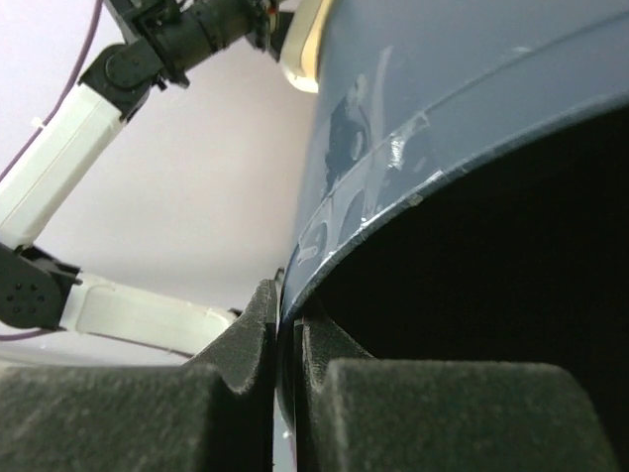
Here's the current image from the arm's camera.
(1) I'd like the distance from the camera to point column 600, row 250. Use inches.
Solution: 7.6 inches
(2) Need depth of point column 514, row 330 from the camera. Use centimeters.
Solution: 18.9 centimeters
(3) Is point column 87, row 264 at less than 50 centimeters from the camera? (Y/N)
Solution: N
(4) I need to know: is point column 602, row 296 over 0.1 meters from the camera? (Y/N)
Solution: Y
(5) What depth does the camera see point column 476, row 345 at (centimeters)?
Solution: 18.2 centimeters
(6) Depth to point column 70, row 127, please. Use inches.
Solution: 16.6 inches
